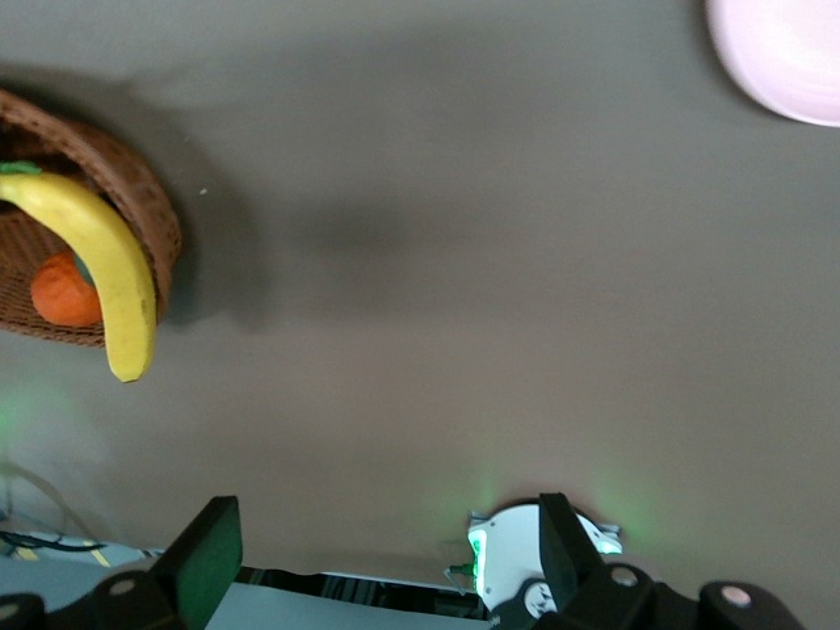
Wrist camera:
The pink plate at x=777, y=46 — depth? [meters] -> 0.303
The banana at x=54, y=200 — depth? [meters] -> 0.358
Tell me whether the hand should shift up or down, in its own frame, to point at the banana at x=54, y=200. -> up
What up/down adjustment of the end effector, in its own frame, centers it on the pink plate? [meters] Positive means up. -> 0.205
